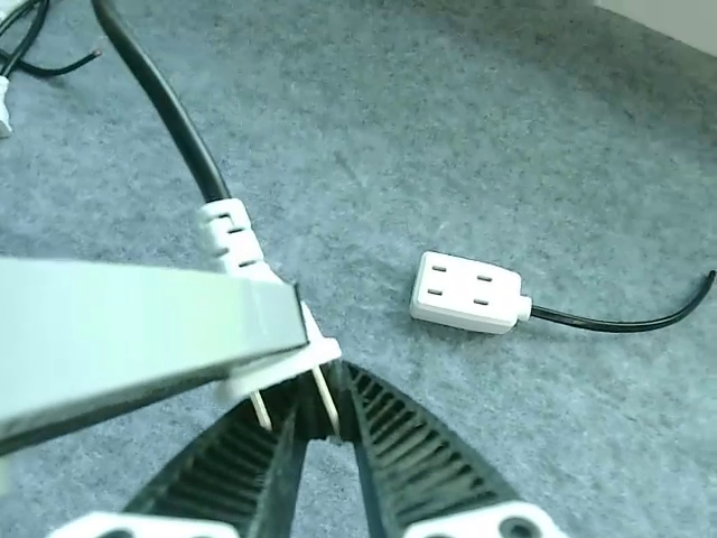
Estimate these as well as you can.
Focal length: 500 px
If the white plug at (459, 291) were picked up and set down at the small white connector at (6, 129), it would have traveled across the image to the left.
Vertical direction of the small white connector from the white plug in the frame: up
